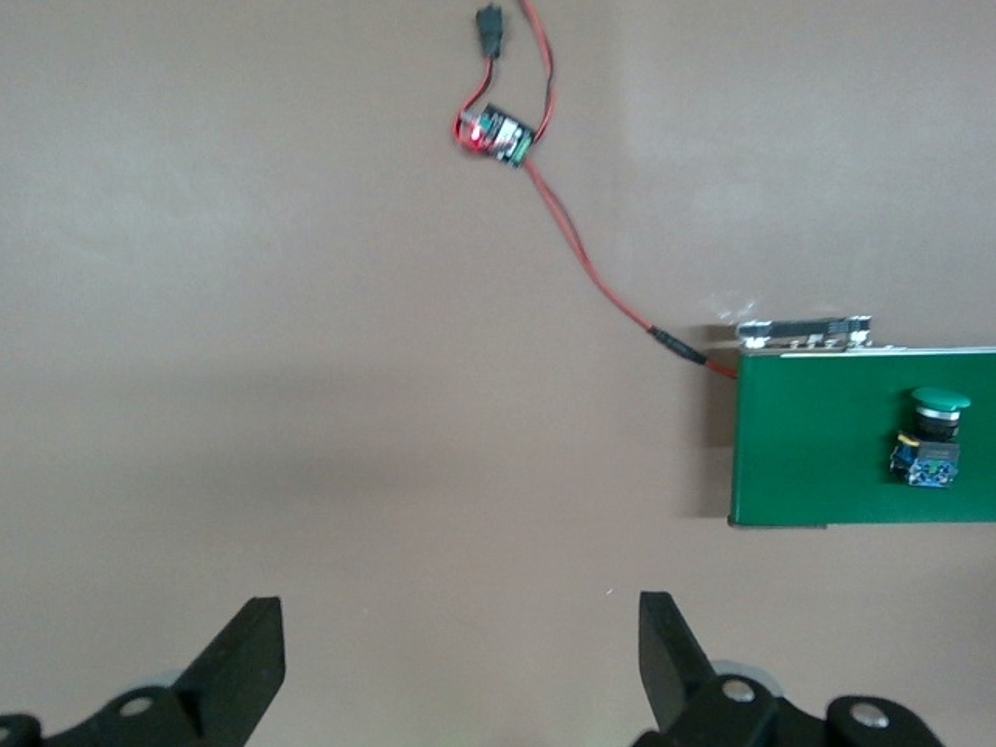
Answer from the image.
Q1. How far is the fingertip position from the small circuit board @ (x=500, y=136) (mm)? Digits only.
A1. 447

